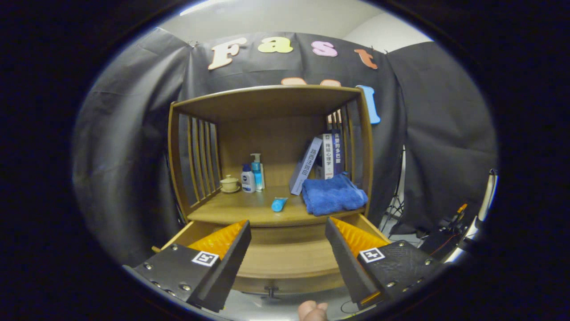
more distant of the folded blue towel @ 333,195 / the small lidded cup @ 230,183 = small lidded cup
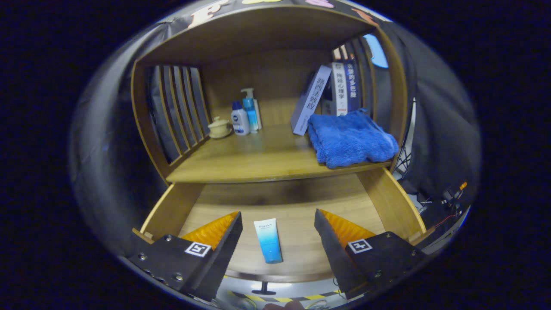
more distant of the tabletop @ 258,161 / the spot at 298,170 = tabletop @ 258,161
